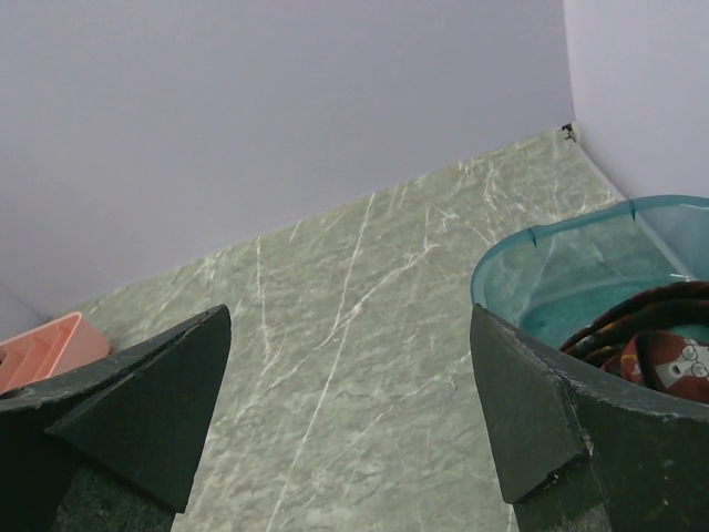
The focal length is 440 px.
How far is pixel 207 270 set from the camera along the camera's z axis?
83.5 centimetres

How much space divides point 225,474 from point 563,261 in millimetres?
453

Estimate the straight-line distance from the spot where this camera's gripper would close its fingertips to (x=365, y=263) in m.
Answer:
0.520

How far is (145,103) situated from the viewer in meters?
0.689

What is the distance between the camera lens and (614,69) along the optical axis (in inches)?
20.76

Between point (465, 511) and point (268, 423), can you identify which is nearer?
point (465, 511)

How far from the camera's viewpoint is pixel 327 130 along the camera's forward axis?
0.726 m

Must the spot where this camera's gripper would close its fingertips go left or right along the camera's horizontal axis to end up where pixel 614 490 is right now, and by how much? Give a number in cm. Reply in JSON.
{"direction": "right", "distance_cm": 4.3}

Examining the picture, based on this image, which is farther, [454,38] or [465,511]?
[454,38]

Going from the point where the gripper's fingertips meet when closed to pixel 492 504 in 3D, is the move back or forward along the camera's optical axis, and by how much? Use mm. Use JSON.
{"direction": "forward", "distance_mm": 223}

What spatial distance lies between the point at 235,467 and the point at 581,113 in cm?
71.3

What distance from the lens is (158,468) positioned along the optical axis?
0.324 ft

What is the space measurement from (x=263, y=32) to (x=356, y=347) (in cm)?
46.8

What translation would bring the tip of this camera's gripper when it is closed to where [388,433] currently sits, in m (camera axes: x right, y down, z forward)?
(0.032, 0.160, 0.308)

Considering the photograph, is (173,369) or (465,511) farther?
(465,511)

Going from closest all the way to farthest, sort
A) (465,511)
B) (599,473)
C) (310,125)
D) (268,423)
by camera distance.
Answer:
(599,473) → (465,511) → (268,423) → (310,125)

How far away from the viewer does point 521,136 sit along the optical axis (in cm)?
74.2

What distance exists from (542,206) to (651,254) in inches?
6.72

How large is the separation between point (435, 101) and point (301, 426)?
52.6cm

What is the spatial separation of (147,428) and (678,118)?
52.5 cm

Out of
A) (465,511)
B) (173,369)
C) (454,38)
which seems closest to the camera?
(173,369)

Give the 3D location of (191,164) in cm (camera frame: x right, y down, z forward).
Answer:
(-30.1, -17.4, 76.0)

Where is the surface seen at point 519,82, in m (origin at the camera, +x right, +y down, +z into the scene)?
(0.247, -0.287, 0.684)

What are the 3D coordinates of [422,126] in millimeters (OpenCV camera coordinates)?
(100, -229, 728)

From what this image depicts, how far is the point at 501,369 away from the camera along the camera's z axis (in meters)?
0.115

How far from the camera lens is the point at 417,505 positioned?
1.299 feet

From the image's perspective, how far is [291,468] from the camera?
1.548ft
